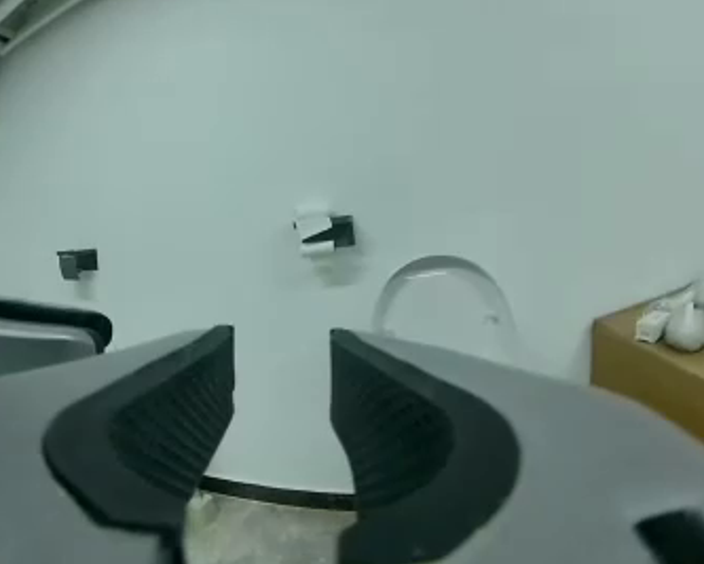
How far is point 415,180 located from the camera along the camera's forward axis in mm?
965

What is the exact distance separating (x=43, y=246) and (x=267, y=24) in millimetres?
1585

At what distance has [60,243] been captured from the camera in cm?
117.4

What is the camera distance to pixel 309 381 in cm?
113.2

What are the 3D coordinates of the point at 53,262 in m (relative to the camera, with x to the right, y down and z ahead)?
(-1.460, 0.018, 1.198)

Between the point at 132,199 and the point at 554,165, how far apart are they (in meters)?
1.559

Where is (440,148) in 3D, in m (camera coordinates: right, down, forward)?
(0.290, -0.395, 0.938)

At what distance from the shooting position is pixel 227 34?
90.4 centimetres

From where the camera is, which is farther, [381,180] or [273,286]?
[273,286]

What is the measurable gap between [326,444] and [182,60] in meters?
1.592

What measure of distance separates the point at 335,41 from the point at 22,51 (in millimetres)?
2179

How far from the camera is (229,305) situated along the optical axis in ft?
3.653

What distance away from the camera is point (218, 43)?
913mm

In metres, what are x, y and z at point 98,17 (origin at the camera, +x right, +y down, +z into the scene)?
(-1.298, -1.293, 0.915)

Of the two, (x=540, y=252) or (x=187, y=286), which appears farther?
(x=187, y=286)

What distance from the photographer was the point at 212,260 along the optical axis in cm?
108.8

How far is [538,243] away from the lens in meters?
0.970

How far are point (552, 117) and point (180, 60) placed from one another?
4.627 feet

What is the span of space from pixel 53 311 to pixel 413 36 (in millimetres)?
1166

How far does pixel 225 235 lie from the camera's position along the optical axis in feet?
3.491

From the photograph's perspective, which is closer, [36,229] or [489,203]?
[489,203]
